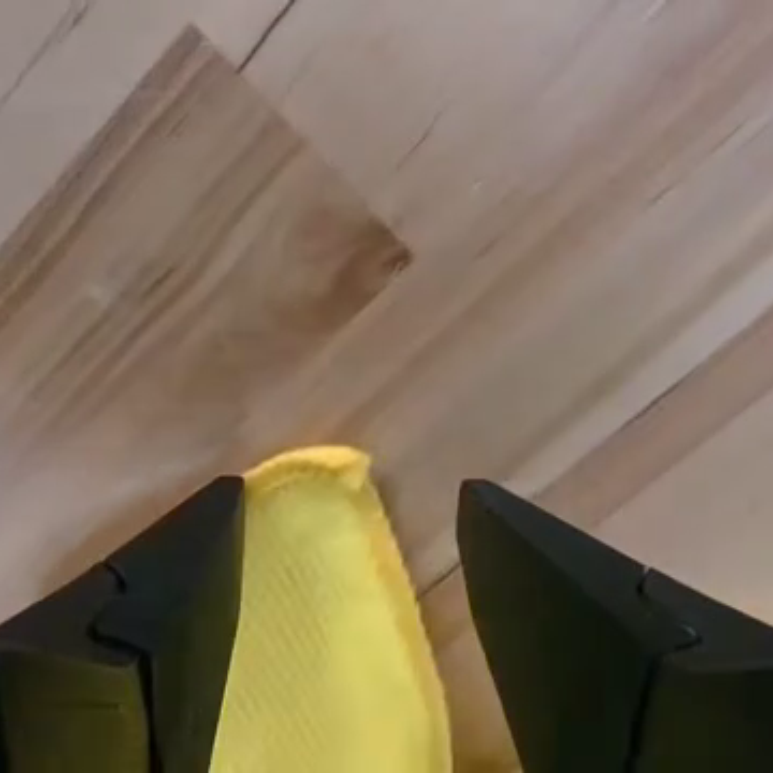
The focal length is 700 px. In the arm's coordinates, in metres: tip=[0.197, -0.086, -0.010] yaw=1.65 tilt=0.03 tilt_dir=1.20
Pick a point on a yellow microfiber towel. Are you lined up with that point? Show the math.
Yellow microfiber towel: at (331, 709)
Spot straight below the gripper: (355, 468)
Gap right in the picture ≈ -0.005 m
Gap up in the picture ≈ -0.047 m
Picture right, in the arm's axes = (cos(yaw), sin(yaw)) = (cos(1.65), sin(1.65)) = (-0.079, 0.997)
Picture up, in the arm's axes = (-sin(yaw), cos(yaw)) = (-0.997, -0.079)
Move = gap right × picture right + gap up × picture up = -0.005 × (-0.079, 0.997) + (-0.047) × (-0.997, -0.079) = (0.047, -0.001) m
Goal = tip + move = (0.197, -0.086) + (0.047, -0.001) = (0.244, -0.087) m
Length of the move = √(0.047² + (-0.001)²) = 0.047 m
Lined up (within 0.02 m)? 0.047 ≥ 0.02, so no
